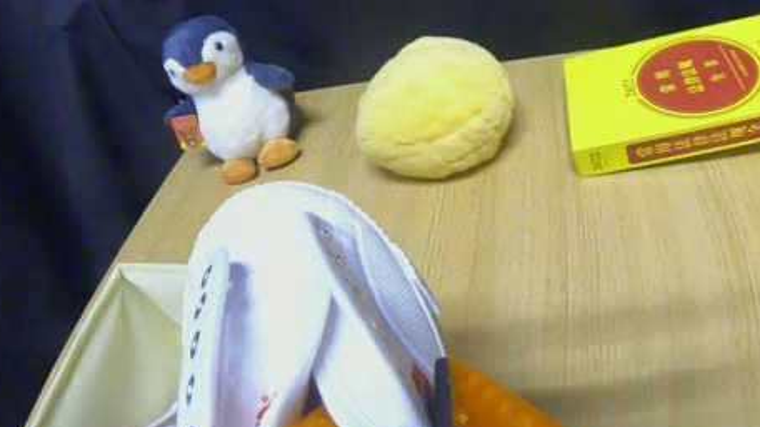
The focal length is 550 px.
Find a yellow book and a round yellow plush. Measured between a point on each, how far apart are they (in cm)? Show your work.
Yellow book: at (692, 92), depth ≈ 50.1 cm
Round yellow plush: at (435, 107), depth ≈ 52.6 cm
Gap in the image plane ≈ 25.9 cm
Depth gap = 52.6 - 50.1 = 2.5 cm
Total distance = sqrt(gap in the image plane^2 + depth gap^2) = sqrt(25.9^2 + 2.5^2) = 26.0 cm
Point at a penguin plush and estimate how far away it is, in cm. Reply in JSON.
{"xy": [227, 97], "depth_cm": 64.4}
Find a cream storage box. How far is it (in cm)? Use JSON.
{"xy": [84, 401], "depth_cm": 28.9}
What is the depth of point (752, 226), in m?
0.412
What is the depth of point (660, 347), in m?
0.360
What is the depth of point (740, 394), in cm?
30.3
